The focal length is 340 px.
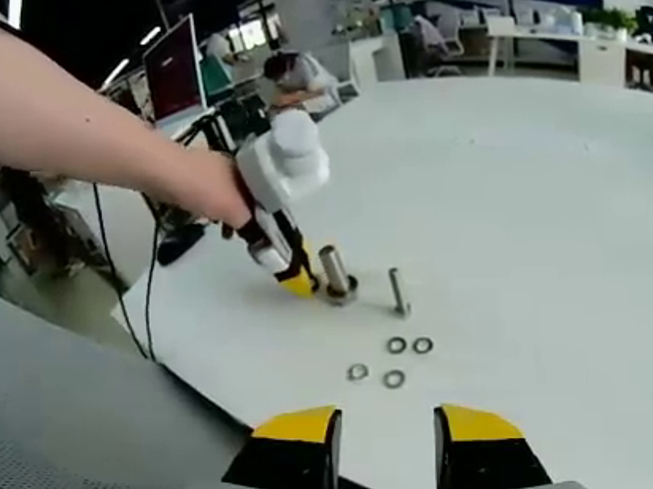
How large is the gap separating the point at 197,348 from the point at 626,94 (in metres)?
1.250

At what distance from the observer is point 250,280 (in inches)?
18.36

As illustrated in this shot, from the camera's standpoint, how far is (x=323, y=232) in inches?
19.59

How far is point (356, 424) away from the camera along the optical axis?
255 millimetres

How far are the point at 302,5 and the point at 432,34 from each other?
231.3cm

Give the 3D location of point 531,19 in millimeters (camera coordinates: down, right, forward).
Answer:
(-3330, 2766, 3362)

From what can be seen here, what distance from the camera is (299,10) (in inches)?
177.76

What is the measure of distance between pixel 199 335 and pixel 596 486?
0.455 meters

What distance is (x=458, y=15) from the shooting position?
159.72 inches

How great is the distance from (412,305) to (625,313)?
22.8 cm

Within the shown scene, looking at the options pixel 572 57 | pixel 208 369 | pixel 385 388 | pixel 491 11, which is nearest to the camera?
pixel 385 388

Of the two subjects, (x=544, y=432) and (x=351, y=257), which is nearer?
(x=544, y=432)

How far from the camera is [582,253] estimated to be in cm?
30.3

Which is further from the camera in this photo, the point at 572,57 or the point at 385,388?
the point at 572,57

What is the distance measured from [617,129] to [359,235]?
2.047 ft

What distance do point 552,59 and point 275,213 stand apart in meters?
5.130

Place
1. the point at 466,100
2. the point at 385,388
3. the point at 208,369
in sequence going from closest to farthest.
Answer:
the point at 385,388 < the point at 208,369 < the point at 466,100

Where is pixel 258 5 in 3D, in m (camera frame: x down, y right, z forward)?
(-3.991, -1.292, 4.532)

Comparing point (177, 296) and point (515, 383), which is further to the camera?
point (177, 296)

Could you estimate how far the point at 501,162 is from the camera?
0.504 metres

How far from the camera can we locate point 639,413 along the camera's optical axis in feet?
0.504

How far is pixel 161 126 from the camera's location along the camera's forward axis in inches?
35.60

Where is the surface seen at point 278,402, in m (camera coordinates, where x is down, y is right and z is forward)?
(0.151, -0.050, 0.298)
